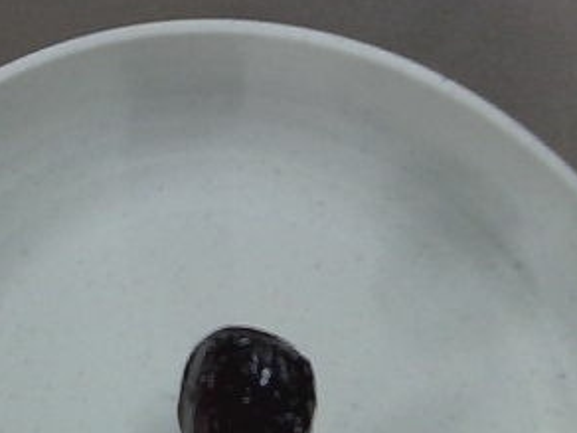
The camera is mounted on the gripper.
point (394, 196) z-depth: 20.9 cm.
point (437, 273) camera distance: 21.1 cm.
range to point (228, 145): 20.8 cm.
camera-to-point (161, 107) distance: 20.1 cm.
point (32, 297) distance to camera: 20.9 cm.
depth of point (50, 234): 20.7 cm.
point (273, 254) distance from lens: 21.2 cm.
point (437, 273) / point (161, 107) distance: 7.2 cm.
